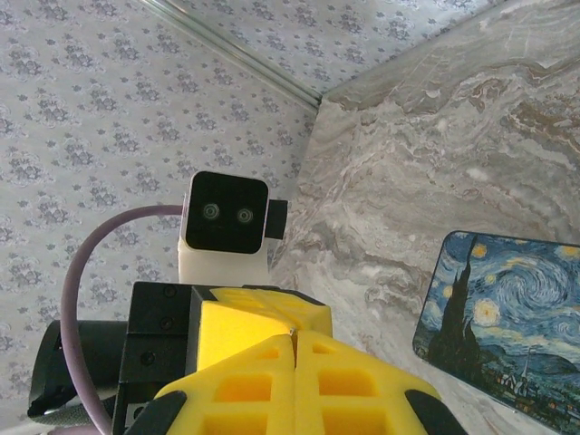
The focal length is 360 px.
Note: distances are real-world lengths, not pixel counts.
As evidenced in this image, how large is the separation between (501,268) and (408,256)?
183mm

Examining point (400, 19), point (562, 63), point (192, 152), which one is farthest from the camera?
point (192, 152)

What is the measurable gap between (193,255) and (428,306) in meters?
0.25

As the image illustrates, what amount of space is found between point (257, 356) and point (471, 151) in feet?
1.51

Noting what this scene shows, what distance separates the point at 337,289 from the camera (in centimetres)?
57.1

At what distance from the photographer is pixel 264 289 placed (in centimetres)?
16.6

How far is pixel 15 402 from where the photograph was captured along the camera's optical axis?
0.60 meters

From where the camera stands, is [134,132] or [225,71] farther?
[225,71]

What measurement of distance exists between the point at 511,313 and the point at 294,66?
2.362 ft

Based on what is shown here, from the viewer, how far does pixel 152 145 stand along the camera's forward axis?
2.387ft

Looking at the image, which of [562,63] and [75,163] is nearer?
[562,63]

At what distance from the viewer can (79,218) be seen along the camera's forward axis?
65.7 cm

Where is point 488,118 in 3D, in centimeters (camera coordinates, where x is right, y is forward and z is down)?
(25.2, 44.9, -12.8)

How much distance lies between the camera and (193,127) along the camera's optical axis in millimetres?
772

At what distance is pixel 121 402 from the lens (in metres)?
0.15

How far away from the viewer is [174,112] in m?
0.75

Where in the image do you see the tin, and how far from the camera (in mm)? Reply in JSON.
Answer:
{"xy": [504, 318], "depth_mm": 282}

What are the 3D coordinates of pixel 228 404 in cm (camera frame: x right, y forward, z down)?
(-1.1, 6.0, 3.2)
